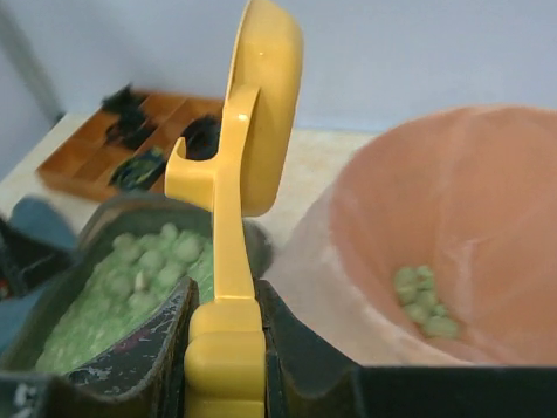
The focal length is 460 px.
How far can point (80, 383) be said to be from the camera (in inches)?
2.61

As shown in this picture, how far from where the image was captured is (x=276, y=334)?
9.7 cm

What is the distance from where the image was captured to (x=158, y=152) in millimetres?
720

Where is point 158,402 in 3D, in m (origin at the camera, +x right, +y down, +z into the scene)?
(-0.019, 0.031, 0.072)

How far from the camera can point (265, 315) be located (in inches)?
4.29

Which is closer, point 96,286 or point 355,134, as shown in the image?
point 96,286

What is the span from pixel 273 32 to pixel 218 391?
0.16 m

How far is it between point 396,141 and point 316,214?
10.5 centimetres

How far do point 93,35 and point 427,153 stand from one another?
71.1cm

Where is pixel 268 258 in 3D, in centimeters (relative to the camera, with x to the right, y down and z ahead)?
(-1.3, 5.9, 54.5)

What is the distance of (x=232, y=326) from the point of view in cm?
10.0

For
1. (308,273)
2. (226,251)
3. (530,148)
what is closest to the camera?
(226,251)

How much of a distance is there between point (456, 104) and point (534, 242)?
0.35 metres

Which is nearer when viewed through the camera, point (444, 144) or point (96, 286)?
point (444, 144)

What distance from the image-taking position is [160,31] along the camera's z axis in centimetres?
78.9

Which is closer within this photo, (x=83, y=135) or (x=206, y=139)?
(x=206, y=139)

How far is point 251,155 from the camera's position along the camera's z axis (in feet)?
0.64

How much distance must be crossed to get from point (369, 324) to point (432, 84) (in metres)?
0.53

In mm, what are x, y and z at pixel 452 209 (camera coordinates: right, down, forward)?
(159, 0, 436)

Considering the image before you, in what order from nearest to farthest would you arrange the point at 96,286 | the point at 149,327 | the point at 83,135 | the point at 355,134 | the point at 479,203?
1. the point at 149,327
2. the point at 479,203
3. the point at 96,286
4. the point at 355,134
5. the point at 83,135

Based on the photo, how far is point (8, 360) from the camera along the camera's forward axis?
1.587 ft

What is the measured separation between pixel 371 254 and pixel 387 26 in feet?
1.30

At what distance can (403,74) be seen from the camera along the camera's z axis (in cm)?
70.1
